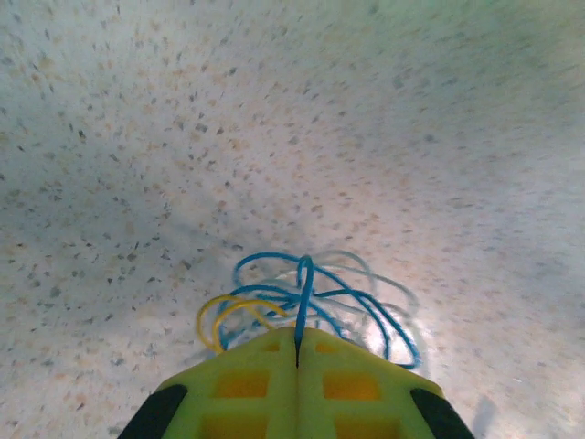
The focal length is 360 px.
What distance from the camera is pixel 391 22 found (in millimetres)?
173

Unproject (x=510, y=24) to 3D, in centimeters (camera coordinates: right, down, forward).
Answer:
(12.1, -10.8, 19.5)

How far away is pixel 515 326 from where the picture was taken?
0.194m

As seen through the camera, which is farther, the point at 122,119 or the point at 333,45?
the point at 333,45

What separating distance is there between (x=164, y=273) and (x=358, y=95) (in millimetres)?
118

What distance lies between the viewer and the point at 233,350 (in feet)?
0.254

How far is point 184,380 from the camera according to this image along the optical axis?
2.59 inches

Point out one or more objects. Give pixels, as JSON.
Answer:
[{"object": "single blue strand", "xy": [304, 283]}]

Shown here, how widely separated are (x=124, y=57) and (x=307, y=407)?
0.141 m

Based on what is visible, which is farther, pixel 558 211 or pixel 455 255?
pixel 558 211

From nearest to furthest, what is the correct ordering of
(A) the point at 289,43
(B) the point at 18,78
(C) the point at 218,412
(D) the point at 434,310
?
(C) the point at 218,412
(B) the point at 18,78
(A) the point at 289,43
(D) the point at 434,310

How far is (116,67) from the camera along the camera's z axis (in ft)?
0.451

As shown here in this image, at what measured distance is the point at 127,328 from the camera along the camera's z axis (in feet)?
0.452

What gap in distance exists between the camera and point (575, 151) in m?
0.209

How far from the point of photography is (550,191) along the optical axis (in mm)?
203

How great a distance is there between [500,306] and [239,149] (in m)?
0.161

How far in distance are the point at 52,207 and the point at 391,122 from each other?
150 mm

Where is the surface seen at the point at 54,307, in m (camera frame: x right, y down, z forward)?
(-0.088, 0.033, 0.131)
